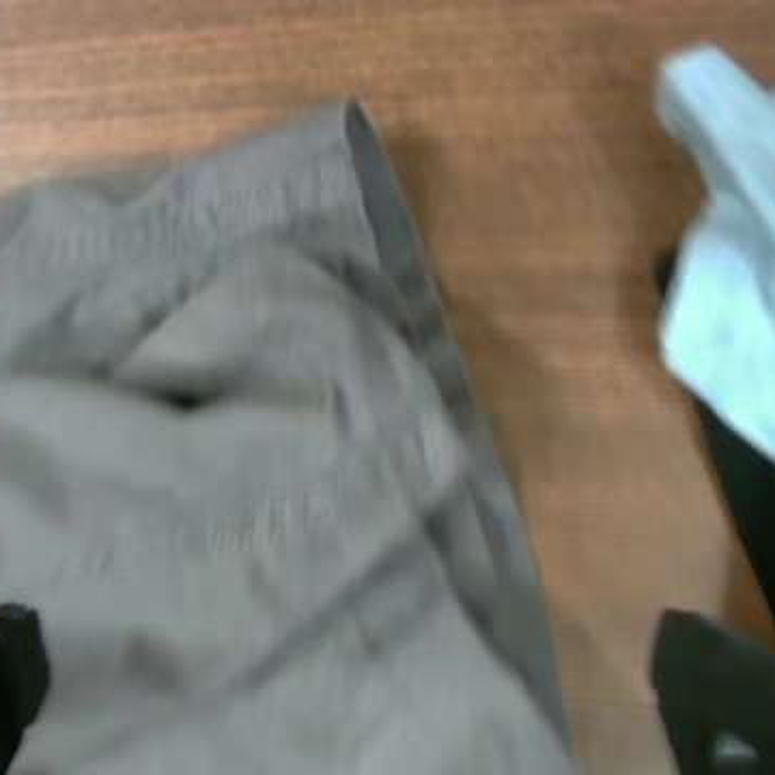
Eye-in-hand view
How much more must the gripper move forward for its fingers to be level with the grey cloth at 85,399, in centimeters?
13.0 cm in the pointing direction.
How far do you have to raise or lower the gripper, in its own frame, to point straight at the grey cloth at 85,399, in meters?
The TCP, moving up or down in gripper coordinates to center on the grey cloth at 85,399, needs to go 0.026 m down.
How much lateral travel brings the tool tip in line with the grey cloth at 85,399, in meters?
Roughly 0.085 m left for the grey cloth at 85,399.
